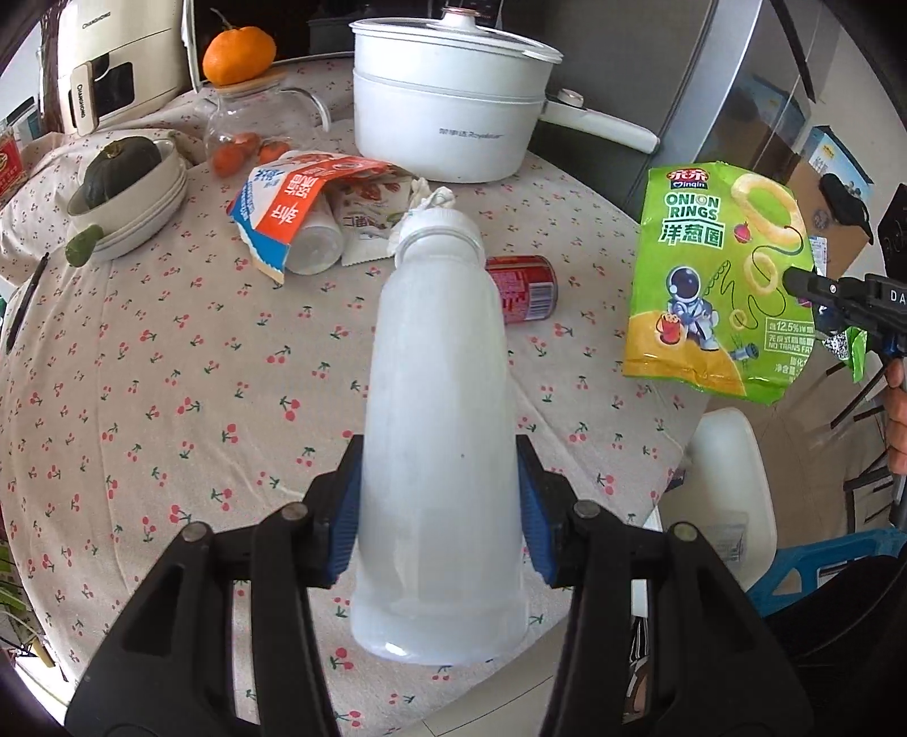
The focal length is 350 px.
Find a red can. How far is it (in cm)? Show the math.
Location: (524, 286)
Edge pixels: (519, 256), (528, 321)
Span in pixels = √((528 - 519)² + (321 - 256)²) = 66 px
Real span ≈ 4.6 cm
Distance from the camera = focal length · real span / span in pixels = 350 · 4.6 / 66 = 24.4 cm
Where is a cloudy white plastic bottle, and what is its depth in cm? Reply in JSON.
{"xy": [439, 430], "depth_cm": 8.9}
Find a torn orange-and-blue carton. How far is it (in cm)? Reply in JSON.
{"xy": [289, 204], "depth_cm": 22.8}
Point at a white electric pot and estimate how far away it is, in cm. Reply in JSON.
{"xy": [447, 114], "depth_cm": 26.9}
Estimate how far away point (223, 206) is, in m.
0.30
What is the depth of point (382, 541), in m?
0.08
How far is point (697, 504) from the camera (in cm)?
36.4
